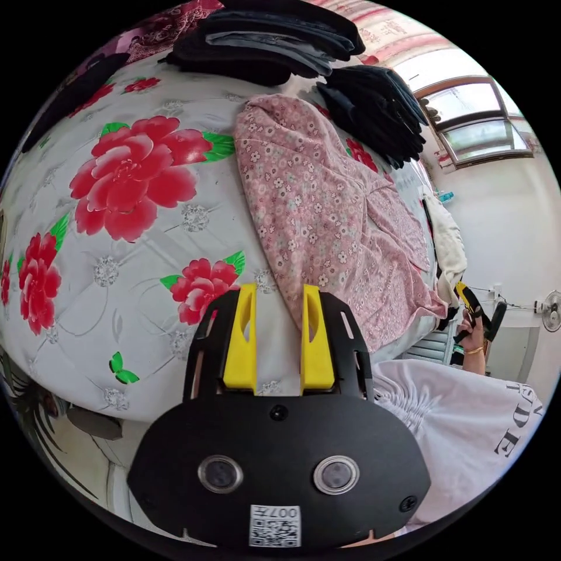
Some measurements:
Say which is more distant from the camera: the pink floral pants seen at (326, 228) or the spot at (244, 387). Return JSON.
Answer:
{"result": "pink floral pants seen at (326, 228)"}
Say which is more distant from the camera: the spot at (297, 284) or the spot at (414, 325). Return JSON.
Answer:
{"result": "spot at (414, 325)"}
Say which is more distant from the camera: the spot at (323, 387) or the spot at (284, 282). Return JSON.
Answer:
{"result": "spot at (284, 282)"}
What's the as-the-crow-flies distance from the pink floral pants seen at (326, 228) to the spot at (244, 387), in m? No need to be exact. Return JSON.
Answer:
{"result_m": 0.23}
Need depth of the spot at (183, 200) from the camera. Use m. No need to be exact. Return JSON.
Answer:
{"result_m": 0.16}
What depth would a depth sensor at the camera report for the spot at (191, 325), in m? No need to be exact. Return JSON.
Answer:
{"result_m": 0.16}
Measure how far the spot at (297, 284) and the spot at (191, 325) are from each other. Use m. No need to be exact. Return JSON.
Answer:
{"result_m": 0.14}
